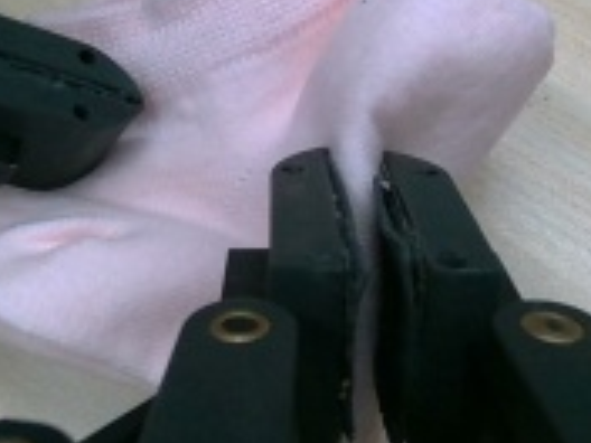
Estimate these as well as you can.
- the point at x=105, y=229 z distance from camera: 0.102 m
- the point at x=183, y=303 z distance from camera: 0.101 m
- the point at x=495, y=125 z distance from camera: 0.100 m
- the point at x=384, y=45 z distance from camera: 0.090 m
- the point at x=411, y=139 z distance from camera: 0.095 m
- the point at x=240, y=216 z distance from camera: 0.110 m
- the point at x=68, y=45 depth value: 0.107 m
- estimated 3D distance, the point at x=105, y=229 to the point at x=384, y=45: 0.046 m
